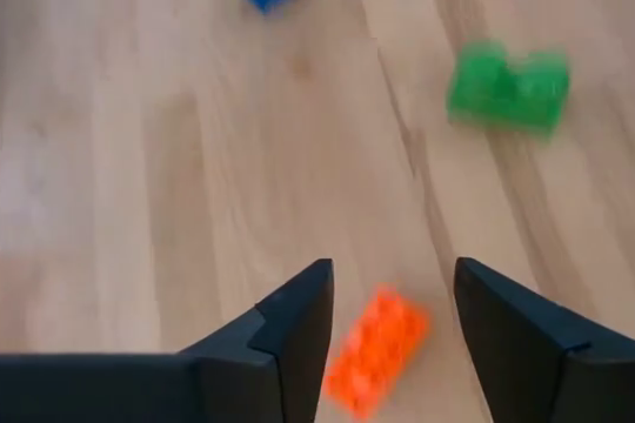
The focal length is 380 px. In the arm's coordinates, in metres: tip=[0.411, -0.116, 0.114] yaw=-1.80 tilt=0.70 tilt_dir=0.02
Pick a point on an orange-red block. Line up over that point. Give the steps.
Orange-red block: pixel (388, 333)
Spot straight below the gripper: (422, 311)
Gap right in the image ≈ -0.017 m
Gap up in the image ≈ -0.012 m
Image right, in the arm's axes = (cos(yaw), sin(yaw)) = (cos(-1.80), sin(-1.80)) = (-0.227, -0.974)
Image up, in the arm's axes = (-sin(yaw), cos(yaw)) = (0.974, -0.227)
Move = gap right · image right + gap up · image up = -0.017 · (-0.227, -0.974) + (-0.012) · (0.974, -0.227) = (-0.008, 0.019) m
New position = tip + move = (0.411, -0.116) + (-0.008, 0.019) = (0.403, -0.097) m
Length of the move = √((-0.008)² + 0.019²) = 0.021 m
Lined up before the move (within 0.02 m)? 0.021 ≥ 0.02, so no
